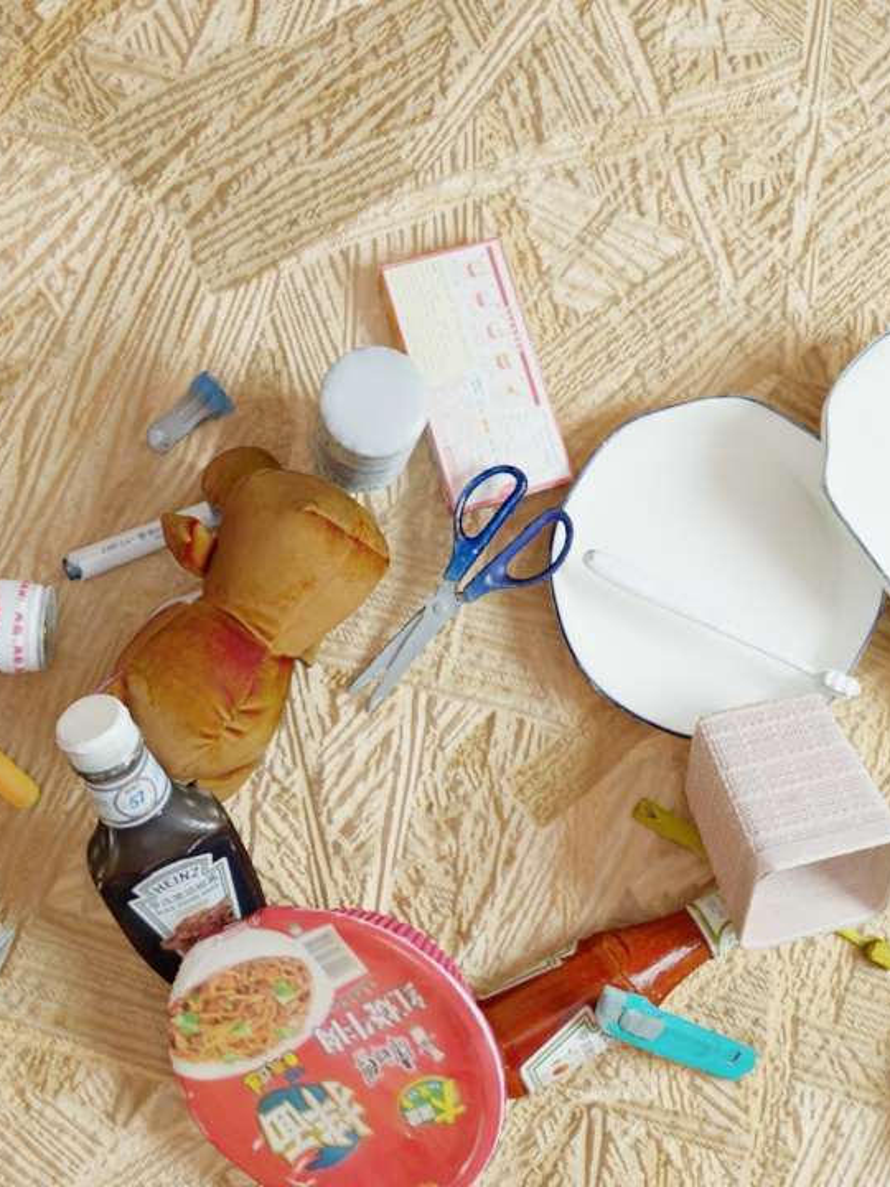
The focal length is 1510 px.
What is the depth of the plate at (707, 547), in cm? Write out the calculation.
Opposite edges: (689, 402), (689, 735)
True span across the line of sight ≈ 20.1 cm
Span in the image = 735 - 402 = 333 px
Distance = focal length · true span / span in the image = 1510 · 20.1 / 333 = 91.1 cm
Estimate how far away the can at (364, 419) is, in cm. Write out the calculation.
Opposite edges: (371, 346), (371, 492)
True span across the line of sight ≈ 8.2 cm
Span in the image = 492 - 346 = 146 px
Distance = focal length · true span / span in the image = 1510 · 8.2 / 146 = 84.8 cm
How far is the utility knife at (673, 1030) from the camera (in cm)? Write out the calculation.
Opposite edges: (596, 1004), (753, 1068)
True span across the line of sight ≈ 9.7 cm
Span in the image = √((753 - 596)² + (1068 - 1004)²) = 170 px
Distance = focal length · true span / span in the image = 1510 · 9.7 / 170 = 86.2 cm
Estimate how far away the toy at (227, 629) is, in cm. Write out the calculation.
Opposite edges: (349, 494), (164, 770)
True span across the line of sight ≈ 18.5 cm
Span in the image = √((349 - 164)² + (770 - 494)²) = 332 px
Distance = focal length · true span / span in the image = 1510 · 18.5 / 332 = 84.1 cm
